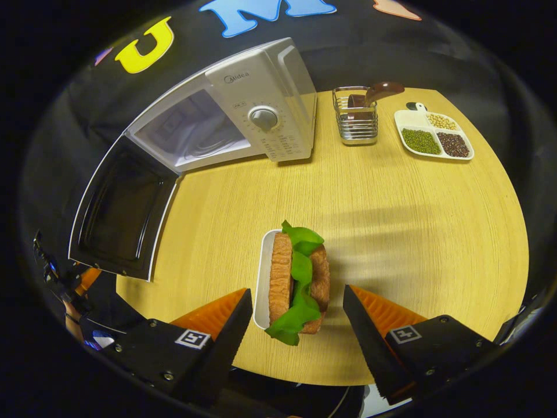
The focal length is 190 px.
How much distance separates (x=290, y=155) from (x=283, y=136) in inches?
2.07

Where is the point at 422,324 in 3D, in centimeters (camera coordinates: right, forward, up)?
(7.1, 5.4, -6.7)

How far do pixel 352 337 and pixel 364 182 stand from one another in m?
0.253

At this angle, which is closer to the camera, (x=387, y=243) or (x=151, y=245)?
(x=387, y=243)

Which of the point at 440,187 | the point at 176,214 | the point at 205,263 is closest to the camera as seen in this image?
the point at 440,187

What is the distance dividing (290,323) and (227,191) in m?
0.328

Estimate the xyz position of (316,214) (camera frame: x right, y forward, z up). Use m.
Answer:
(0.056, 0.271, -0.009)

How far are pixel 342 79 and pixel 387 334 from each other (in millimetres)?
582

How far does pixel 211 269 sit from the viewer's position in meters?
0.303

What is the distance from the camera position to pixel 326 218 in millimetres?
262

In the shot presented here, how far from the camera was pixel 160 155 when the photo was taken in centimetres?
39.3

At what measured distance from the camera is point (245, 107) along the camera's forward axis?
0.698 ft

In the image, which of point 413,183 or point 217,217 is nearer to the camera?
point 413,183

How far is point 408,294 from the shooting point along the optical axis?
164mm

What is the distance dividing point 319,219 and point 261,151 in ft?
0.627

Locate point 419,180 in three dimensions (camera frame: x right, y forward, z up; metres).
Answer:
(0.212, 0.220, 0.052)

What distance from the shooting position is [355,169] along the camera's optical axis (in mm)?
276

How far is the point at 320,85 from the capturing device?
40.0cm

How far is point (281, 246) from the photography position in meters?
0.135

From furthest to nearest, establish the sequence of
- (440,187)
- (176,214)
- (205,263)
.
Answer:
(176,214) → (205,263) → (440,187)

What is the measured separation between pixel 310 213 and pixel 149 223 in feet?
1.240

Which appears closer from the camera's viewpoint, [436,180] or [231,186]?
[436,180]

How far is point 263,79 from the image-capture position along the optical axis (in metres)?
0.165
